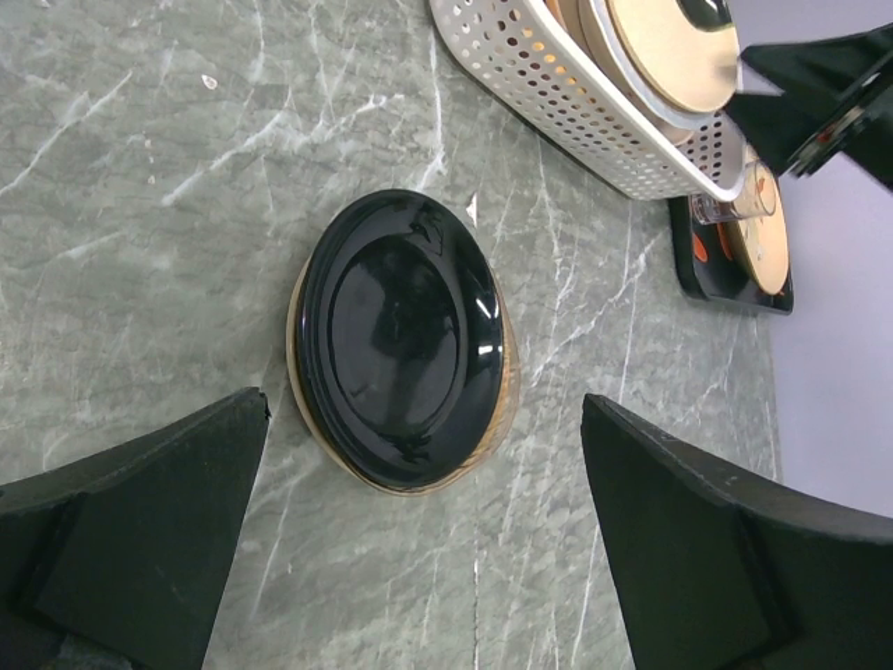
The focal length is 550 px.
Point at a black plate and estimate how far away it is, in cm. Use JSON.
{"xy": [398, 334], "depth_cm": 29.2}
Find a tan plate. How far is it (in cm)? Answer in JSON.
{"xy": [689, 63], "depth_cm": 41.3}
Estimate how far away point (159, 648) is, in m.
0.096
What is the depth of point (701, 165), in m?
0.518
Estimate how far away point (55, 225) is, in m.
0.207
